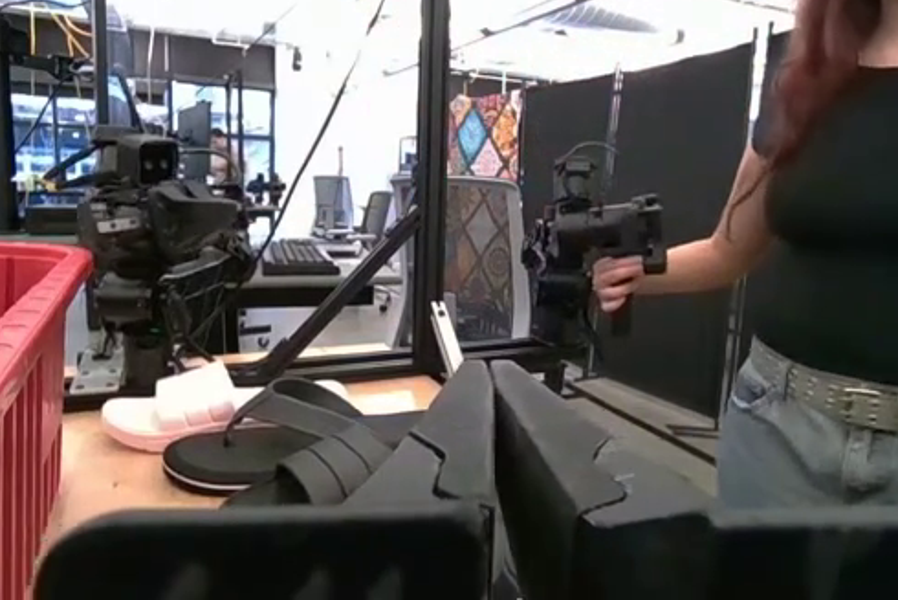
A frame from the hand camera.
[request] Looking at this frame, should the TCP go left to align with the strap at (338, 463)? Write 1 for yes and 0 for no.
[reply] 1
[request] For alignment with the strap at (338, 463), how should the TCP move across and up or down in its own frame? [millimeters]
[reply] 81 mm left / 221 mm down.
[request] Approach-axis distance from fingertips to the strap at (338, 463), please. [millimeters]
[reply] 264 mm.
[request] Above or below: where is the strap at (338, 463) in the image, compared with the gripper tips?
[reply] Below.
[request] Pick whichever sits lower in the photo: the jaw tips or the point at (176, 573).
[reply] The point at (176, 573).
